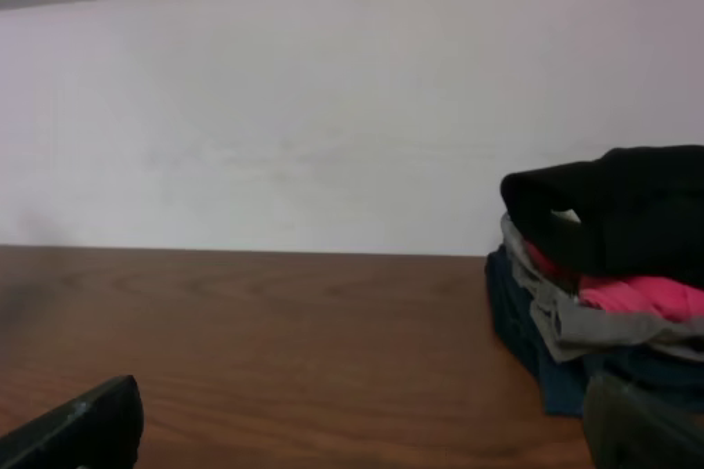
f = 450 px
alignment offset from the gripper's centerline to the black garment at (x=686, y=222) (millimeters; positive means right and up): (+252, -54)
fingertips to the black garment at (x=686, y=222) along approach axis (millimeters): 251
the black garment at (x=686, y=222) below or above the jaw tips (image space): above
